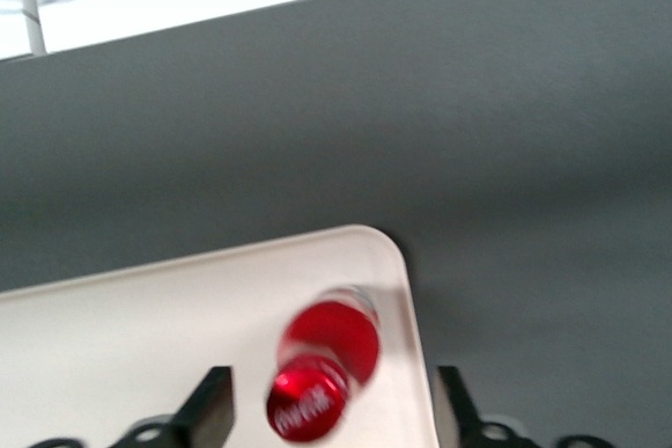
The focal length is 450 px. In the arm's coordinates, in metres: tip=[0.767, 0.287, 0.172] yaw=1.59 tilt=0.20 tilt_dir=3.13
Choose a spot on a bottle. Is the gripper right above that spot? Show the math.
Bottle: pixel (330, 415)
Spot straight below the gripper: (335, 357)
Offset right in the image ≈ -0.001 m
Offset up in the image ≈ -0.021 m
Image right, in the arm's axes = (cos(yaw), sin(yaw)) = (cos(1.59), sin(1.59)) = (-0.019, 1.000)
Image up, in the arm's axes = (-sin(yaw), cos(yaw)) = (-1.000, -0.019)
Move = offset right · image right + offset up · image up = -0.001 · (-0.019, 1.000) + (-0.021) · (-1.000, -0.019) = (0.021, -0.001) m
New position = tip + move = (0.767, 0.287) + (0.021, -0.001) = (0.788, 0.286) m
Distance to move = √(0.021² + (-0.001)²) = 0.021 m
Lined up (within 0.02 m)? 0.021 ≥ 0.02, so no
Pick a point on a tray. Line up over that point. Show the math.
Tray: pixel (97, 333)
Spot straight below the gripper: (335, 357)
Offset right in the image ≈ -0.180 m
Offset up in the image ≈ -0.008 m, ignoring height (the point only appears above the landing spot because of the viewpoint)
Image right, in the arm's axes = (cos(yaw), sin(yaw)) = (cos(1.59), sin(1.59)) = (-0.019, 1.000)
Image up, in the arm's axes = (-sin(yaw), cos(yaw)) = (-1.000, -0.019)
Move = offset right · image right + offset up · image up = -0.180 · (-0.019, 1.000) + (-0.008) · (-1.000, -0.019) = (0.011, -0.180) m
New position = tip + move = (0.767, 0.287) + (0.011, -0.180) = (0.778, 0.107) m
Distance to move = √(0.011² + (-0.180)²) = 0.180 m
Already lined up (within 0.02 m)? 0.180 ≥ 0.02, so no
